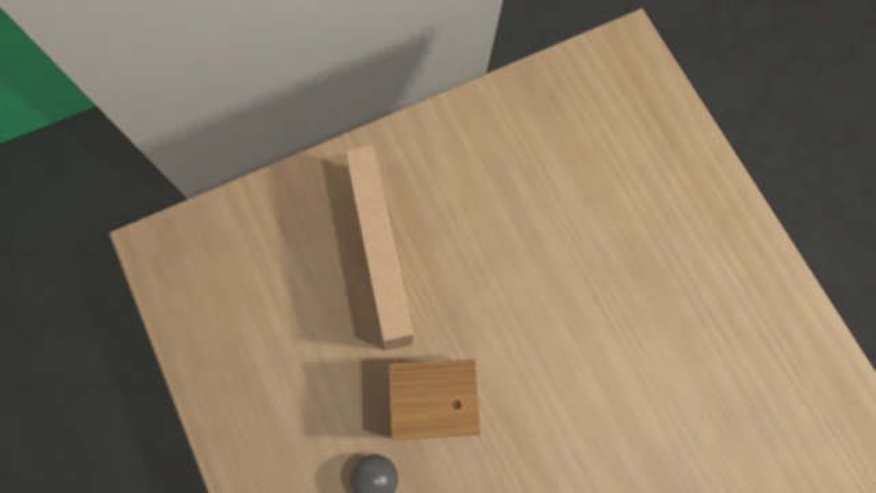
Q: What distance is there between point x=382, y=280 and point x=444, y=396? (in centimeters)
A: 10 centimetres
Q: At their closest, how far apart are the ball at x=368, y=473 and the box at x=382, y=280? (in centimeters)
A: 9 centimetres
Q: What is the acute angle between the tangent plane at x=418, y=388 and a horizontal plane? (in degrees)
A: 0 degrees
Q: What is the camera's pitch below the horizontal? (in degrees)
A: 75 degrees
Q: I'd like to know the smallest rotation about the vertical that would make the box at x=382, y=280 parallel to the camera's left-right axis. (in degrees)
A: 77 degrees
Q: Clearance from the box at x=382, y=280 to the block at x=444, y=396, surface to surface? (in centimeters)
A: 2 centimetres
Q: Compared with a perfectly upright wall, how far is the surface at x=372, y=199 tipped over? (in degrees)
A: 90 degrees
